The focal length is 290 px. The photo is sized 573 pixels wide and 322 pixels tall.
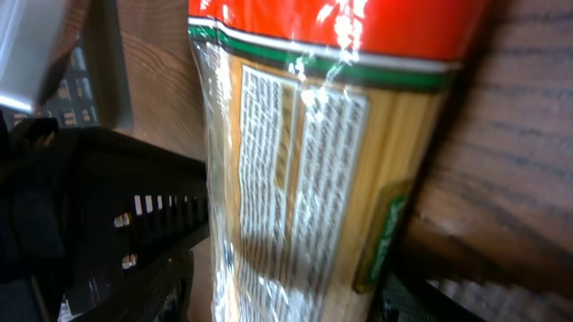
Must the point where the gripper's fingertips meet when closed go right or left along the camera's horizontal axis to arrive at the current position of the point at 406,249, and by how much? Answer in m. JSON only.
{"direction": "right", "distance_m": 0.036}

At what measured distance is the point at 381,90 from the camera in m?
0.062

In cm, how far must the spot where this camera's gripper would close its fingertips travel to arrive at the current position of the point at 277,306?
1.7

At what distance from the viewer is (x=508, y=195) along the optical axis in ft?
0.204

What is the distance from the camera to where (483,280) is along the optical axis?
0.070 metres

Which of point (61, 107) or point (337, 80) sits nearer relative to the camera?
point (337, 80)

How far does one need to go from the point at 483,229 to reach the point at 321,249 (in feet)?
0.130

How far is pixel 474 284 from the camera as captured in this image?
7.1cm

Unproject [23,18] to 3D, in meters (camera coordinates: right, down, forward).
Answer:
(-0.074, -0.040, 0.082)

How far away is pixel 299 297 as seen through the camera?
92 millimetres

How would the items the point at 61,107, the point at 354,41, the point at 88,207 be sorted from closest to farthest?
the point at 354,41 < the point at 88,207 < the point at 61,107

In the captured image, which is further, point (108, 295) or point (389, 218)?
point (108, 295)

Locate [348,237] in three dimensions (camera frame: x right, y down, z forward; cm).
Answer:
(1.7, 2.0, 7.6)

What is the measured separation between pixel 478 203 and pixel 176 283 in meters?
0.081

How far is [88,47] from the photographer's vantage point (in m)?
0.353

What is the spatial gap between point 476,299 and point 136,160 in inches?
5.23

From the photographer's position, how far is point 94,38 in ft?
1.162

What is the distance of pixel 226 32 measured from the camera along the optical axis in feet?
0.284

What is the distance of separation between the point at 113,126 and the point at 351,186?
1.410ft

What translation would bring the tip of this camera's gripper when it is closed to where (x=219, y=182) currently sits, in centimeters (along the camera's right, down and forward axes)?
(-2.4, -2.6, 1.4)

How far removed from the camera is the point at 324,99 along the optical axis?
6.9 centimetres

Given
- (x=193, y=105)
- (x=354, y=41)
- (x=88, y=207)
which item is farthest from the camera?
(x=193, y=105)

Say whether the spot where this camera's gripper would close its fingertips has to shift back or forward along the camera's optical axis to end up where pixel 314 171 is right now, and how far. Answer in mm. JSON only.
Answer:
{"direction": "back", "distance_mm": 18}

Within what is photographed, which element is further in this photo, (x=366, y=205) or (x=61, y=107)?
(x=61, y=107)

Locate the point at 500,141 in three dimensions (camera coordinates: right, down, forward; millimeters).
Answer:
(46, -4, 61)

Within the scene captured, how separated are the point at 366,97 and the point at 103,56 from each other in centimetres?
41.2

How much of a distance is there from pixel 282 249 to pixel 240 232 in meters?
0.020
